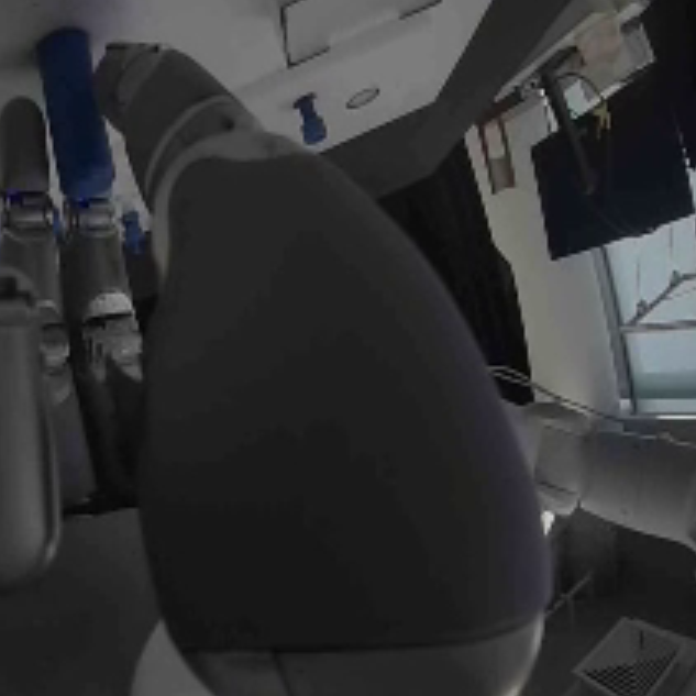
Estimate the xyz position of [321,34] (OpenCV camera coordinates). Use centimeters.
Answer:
(-0.4, -8.8, 14.4)

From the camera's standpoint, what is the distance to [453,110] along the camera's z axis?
42.6 cm

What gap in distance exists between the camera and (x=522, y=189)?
10.499ft

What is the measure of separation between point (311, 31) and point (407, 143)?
351 millimetres

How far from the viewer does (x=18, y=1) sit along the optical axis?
0.070 m

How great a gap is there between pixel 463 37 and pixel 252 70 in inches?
5.92

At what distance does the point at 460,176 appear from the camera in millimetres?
1878

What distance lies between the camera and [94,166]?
0.320 feet

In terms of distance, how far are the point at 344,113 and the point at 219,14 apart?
0.160m

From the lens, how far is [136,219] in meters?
0.256

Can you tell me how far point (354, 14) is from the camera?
0.470 ft

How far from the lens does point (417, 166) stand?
0.641 metres

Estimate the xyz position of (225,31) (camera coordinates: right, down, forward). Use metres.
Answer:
(-0.041, -0.095, 0.144)

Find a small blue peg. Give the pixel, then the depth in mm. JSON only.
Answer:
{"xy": [70, 100], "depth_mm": 90}
